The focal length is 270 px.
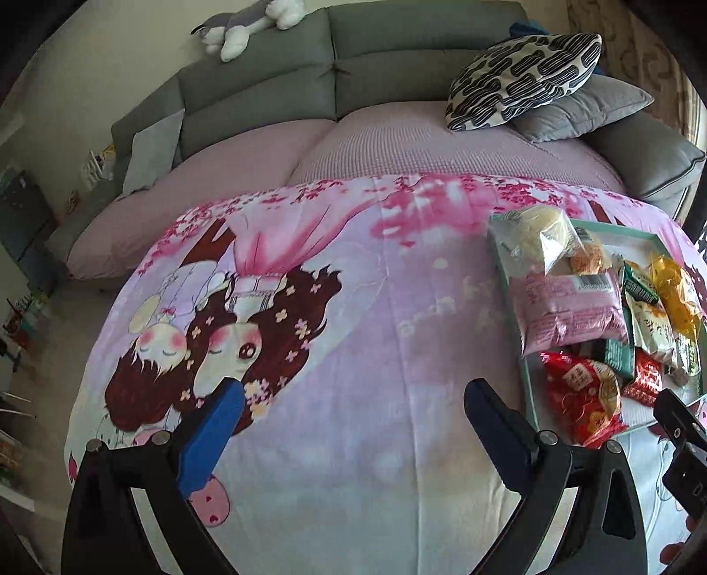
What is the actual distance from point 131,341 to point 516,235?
0.452m

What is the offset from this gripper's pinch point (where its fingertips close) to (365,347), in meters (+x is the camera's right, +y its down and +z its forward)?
(0.011, 0.000, 0.090)

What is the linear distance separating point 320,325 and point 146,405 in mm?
218

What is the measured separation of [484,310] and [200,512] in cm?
30.2

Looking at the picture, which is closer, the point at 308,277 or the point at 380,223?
the point at 308,277

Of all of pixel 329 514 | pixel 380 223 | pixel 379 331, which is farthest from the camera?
pixel 380 223

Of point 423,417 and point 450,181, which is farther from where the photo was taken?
point 450,181

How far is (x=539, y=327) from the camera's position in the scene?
14.7cm

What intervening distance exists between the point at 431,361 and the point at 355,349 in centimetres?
6.3

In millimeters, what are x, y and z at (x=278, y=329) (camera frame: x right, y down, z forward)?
(-70, 24, 250)

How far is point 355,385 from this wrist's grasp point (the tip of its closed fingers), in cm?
7.8

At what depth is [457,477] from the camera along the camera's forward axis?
0.476 feet

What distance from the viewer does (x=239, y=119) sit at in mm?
815

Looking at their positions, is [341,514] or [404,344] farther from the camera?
[404,344]

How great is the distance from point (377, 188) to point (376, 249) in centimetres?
13.0

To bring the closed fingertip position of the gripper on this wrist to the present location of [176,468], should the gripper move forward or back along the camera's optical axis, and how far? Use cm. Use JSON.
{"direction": "back", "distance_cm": 7.7}

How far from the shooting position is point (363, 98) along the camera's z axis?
0.729 metres

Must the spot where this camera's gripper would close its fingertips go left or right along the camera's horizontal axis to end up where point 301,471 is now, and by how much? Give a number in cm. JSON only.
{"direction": "left", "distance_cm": 3.7}

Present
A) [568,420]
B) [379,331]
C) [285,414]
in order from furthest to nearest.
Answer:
[379,331] → [285,414] → [568,420]

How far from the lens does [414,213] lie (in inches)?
12.29

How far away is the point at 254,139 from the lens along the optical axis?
28.88 inches

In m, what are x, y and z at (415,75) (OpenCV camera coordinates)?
(0.204, -0.745, 0.633)

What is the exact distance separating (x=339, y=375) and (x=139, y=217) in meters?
0.865

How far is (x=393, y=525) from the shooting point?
133 millimetres

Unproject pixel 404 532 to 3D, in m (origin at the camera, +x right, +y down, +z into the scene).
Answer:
(0.034, 0.149, 0.129)

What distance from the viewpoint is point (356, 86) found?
2.321 feet

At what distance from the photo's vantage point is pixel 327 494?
15.5cm
